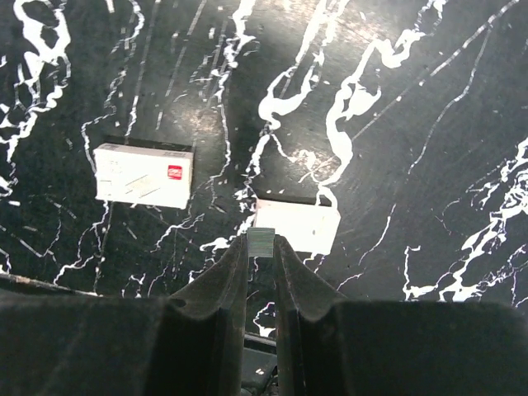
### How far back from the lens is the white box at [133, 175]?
Approximately 0.184 meters.

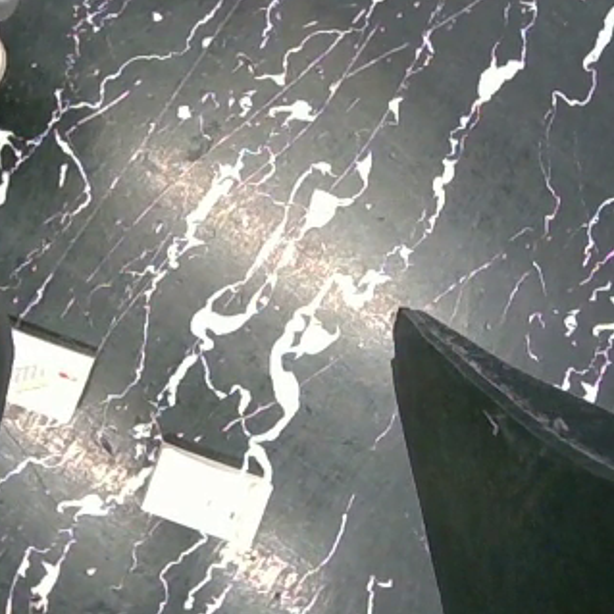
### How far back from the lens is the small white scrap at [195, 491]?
Approximately 0.341 meters.

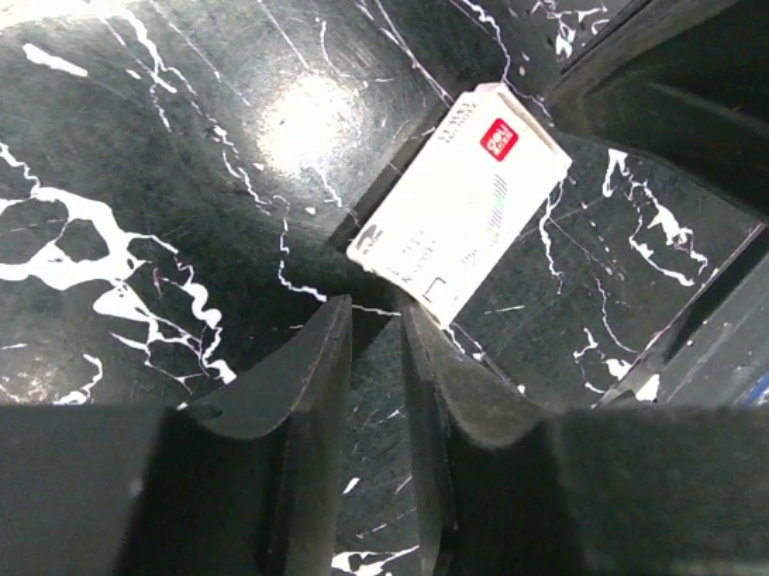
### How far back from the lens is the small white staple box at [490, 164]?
Approximately 0.136 meters.

